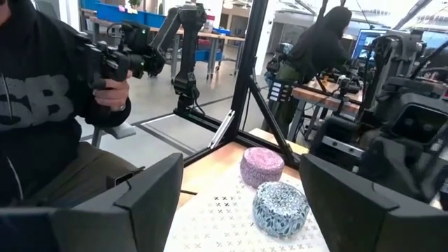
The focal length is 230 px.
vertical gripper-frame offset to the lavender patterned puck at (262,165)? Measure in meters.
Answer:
Down: 0.108 meters.
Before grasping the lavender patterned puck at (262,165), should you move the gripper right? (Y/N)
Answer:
Y.
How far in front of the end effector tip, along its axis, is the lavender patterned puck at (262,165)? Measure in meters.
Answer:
Around 0.179 meters.
